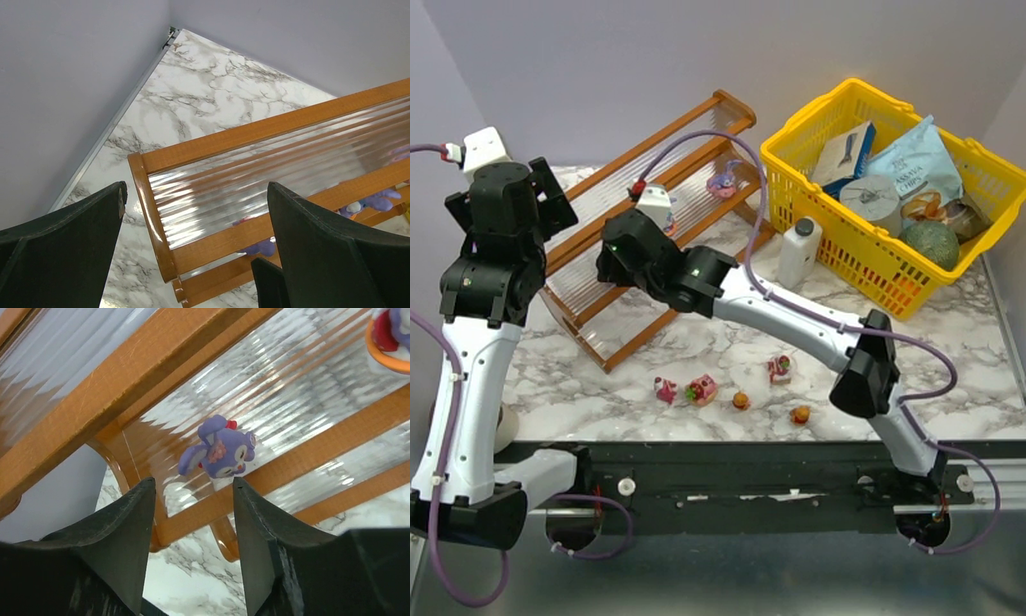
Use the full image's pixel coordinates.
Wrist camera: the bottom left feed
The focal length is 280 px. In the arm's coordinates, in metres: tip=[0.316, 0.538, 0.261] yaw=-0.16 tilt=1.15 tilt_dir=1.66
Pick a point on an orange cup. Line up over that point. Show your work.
Orange cup: pixel (405, 366)
Spot straight below the gripper: (291, 496)
Gap right in the picture ≈ 0.106 m
Gap up in the picture ≈ 0.058 m
Picture right, in the arm's axes = (cos(yaw), sin(yaw)) = (cos(-0.16), sin(-0.16)) = (0.987, -0.159)
Picture up, in the arm's axes = (-sin(yaw), cos(yaw)) = (0.159, 0.987)
Move = gap right * picture right + gap up * picture up = 0.106 * (0.987, -0.159) + 0.058 * (0.159, 0.987) = (0.114, 0.040) m
Goal = tip + move = (0.316, 0.538) + (0.114, 0.040) = (0.430, 0.578) m
Distance to move = sqrt(0.114^2 + 0.040^2) = 0.121 m
Already lined up (within 0.02 m)? 0.121 >= 0.02, so no
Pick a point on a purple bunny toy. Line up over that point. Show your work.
Purple bunny toy: pixel (218, 453)
Spot straight below the gripper: (291, 496)
Gap right in the picture ≈ 0.003 m
Gap up in the picture ≈ 0.021 m
Picture right, in the arm's axes = (cos(yaw), sin(yaw)) = (cos(-0.16), sin(-0.16)) = (0.987, -0.159)
Picture up, in the arm's axes = (-sin(yaw), cos(yaw)) = (0.159, 0.987)
Move = gap right * picture right + gap up * picture up = 0.003 * (0.987, -0.159) + 0.021 * (0.159, 0.987) = (0.006, 0.020) m
Goal = tip + move = (0.316, 0.538) + (0.006, 0.020) = (0.322, 0.558) m
Distance to move = sqrt(0.006^2 + 0.020^2) = 0.021 m
Already lined up (within 0.02 m)? 0.021 >= 0.02, so no
